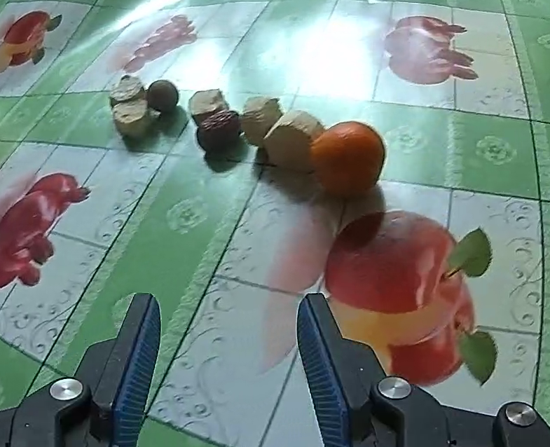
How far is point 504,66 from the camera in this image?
0.24 m

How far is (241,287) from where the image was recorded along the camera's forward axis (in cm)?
18.5

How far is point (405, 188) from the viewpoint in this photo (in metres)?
0.20

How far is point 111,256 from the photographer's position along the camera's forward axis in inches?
8.16

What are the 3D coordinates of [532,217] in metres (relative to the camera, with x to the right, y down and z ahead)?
(0.122, -0.001, 0.177)

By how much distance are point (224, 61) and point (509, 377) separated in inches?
10.44

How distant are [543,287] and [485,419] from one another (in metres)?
0.11

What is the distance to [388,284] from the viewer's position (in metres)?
0.17

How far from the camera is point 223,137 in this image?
0.23m

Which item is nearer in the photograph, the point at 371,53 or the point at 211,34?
the point at 371,53

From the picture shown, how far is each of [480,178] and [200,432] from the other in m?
0.17

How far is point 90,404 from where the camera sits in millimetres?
70

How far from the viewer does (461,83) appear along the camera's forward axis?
241 millimetres

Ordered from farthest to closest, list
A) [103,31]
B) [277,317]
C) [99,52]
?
[103,31] → [99,52] → [277,317]

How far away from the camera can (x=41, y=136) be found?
287mm

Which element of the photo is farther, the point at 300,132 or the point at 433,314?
the point at 300,132

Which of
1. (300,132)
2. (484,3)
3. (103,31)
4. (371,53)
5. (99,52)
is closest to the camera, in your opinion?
(300,132)

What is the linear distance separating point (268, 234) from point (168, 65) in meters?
0.18

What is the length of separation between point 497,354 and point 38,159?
0.974 feet

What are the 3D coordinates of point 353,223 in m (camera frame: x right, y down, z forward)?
(0.036, 0.000, 0.195)

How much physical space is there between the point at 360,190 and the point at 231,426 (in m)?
0.11

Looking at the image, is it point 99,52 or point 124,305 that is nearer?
point 124,305

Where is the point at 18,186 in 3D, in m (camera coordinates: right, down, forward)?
(-0.173, -0.023, 0.256)
